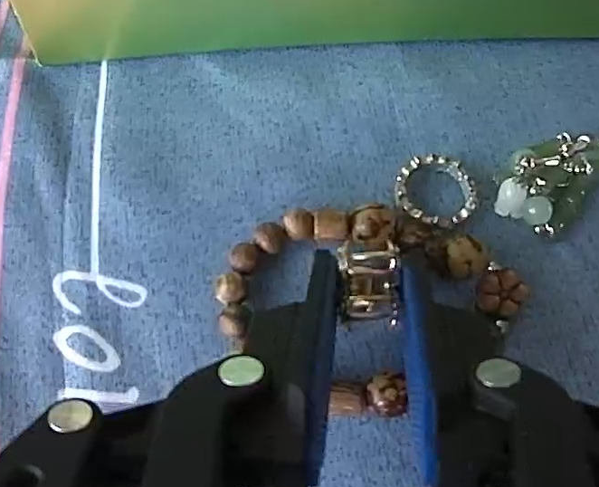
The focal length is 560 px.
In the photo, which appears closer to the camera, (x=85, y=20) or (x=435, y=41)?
(x=85, y=20)

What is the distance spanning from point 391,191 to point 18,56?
0.132 m

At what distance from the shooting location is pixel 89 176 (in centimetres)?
15.0

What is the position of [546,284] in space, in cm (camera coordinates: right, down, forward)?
(6.4, 1.3, 13.6)

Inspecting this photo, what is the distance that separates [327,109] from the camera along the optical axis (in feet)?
0.517

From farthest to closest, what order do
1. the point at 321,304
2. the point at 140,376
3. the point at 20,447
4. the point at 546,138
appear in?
the point at 546,138 → the point at 140,376 → the point at 321,304 → the point at 20,447

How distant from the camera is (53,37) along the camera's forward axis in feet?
0.497

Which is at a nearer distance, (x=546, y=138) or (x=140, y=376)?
(x=140, y=376)

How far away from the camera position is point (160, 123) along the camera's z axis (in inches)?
6.15

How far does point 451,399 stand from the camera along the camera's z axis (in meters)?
0.081

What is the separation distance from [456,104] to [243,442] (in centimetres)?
12.1

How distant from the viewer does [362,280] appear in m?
0.128

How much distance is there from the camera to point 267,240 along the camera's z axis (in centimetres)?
13.6

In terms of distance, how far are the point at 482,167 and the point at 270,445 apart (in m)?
0.106

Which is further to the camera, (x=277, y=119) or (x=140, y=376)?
(x=277, y=119)

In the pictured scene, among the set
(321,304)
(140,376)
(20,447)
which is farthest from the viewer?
(140,376)

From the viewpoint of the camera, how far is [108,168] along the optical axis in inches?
5.90

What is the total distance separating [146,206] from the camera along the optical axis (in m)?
0.146

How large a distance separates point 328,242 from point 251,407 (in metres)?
0.066

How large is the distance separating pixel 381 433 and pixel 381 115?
0.088m

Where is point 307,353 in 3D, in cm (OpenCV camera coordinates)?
(0.1, 1.8, 9.1)

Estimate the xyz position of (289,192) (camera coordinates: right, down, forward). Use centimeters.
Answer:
(-0.3, -1.4, 14.7)

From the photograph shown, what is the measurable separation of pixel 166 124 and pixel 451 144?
8.2cm
